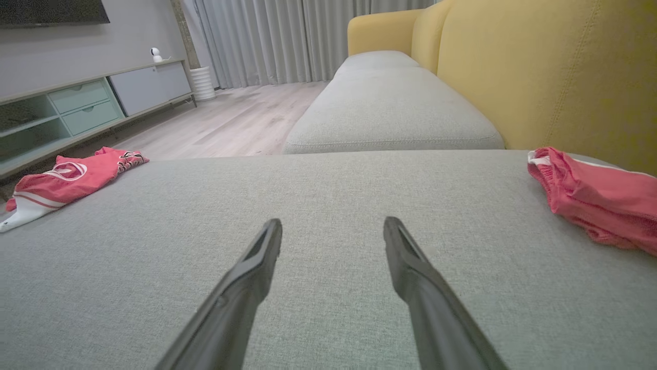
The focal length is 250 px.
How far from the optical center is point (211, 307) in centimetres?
6.8

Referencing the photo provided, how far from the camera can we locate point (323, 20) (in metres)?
3.20

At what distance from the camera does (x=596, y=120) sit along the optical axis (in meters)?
0.45

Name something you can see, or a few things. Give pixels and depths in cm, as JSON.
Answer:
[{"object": "low cabinet", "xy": [77, 108], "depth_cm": 170.5}]

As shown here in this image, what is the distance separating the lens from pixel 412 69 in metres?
1.27

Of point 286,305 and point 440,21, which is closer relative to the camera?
point 286,305

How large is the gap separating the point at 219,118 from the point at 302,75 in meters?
1.78

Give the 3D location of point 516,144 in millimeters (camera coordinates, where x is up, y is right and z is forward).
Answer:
(142, 433, 575)

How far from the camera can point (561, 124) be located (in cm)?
47.8

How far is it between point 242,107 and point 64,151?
4.959 ft

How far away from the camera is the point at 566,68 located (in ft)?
1.44

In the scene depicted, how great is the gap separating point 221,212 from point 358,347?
0.750ft

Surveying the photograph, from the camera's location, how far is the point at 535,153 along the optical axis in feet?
1.02

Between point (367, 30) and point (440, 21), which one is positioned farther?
point (367, 30)

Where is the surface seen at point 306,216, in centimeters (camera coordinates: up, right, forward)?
(-1.3, -2.6, 29.3)

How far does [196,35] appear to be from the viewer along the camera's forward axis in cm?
330.1

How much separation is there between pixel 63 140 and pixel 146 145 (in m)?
0.49

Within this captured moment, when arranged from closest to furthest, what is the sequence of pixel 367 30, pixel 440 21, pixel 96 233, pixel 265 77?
pixel 96 233 < pixel 440 21 < pixel 367 30 < pixel 265 77
